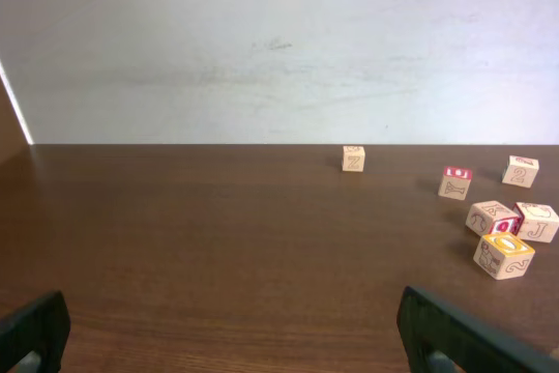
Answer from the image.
forward gap from fingertips along the approach axis to the pale block near <502, 255> - 17.3 centimetres
the pale block near <502, 255> offset from gripper (L/R) - 24.2 centimetres to the right
